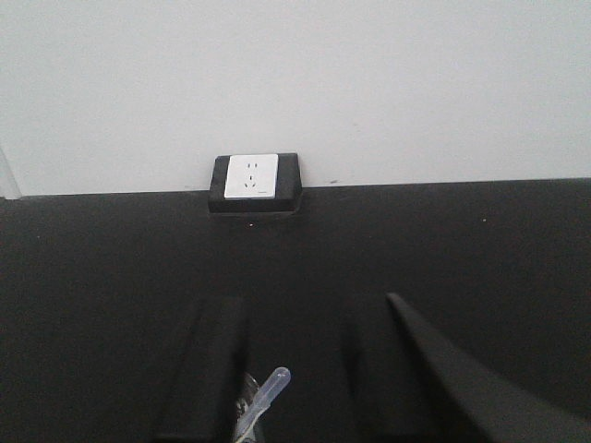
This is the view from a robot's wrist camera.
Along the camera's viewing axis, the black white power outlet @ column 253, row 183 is 74.2 centimetres out.
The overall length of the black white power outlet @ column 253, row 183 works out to 14.9 centimetres.
